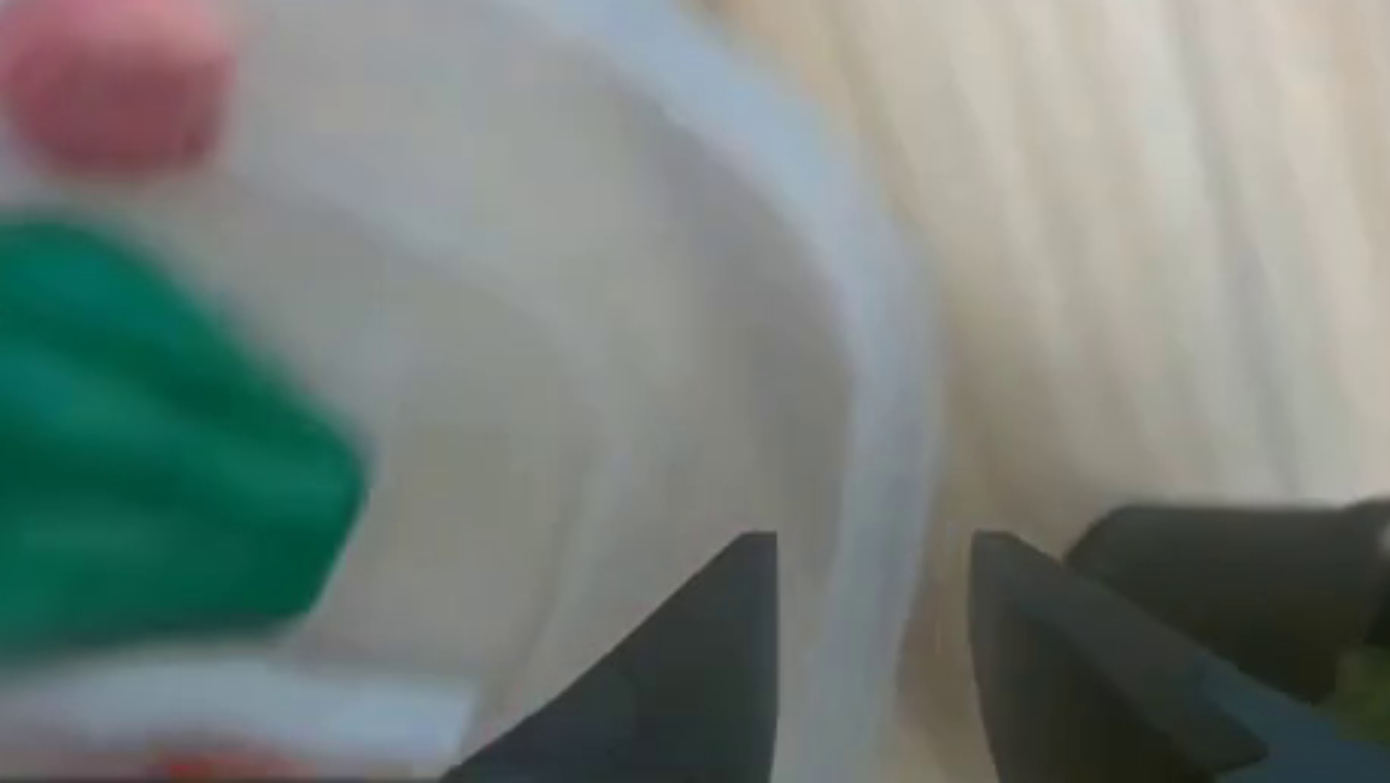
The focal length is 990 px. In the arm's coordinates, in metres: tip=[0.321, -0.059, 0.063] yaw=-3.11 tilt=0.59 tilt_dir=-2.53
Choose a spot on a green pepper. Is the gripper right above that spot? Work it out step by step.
Green pepper: pixel (95, 481)
Going straight down, the gripper lands at: (646, 480)
Gap right in the picture ≈ -0.077 m
Gap up in the picture ≈ 0.008 m
Picture right, in the arm's axes = (cos(yaw), sin(yaw)) = (cos(-3.11), sin(-3.11)) = (-1.000, -0.032)
Picture up, in the arm's axes = (-sin(yaw), cos(yaw)) = (0.032, -1.000)
Move = gap right * picture right + gap up * picture up = -0.077 * (-1.000, -0.032) + 0.008 * (0.032, -1.000) = (0.077, -0.006) m
Target = tip + move = (0.321, -0.059) + (0.077, -0.006) = (0.398, -0.065) m
Length of the move = sqrt(0.077^2 + (-0.006)^2) = 0.077 m
Lined up (within 0.02 m)? 0.077 >= 0.02, so no
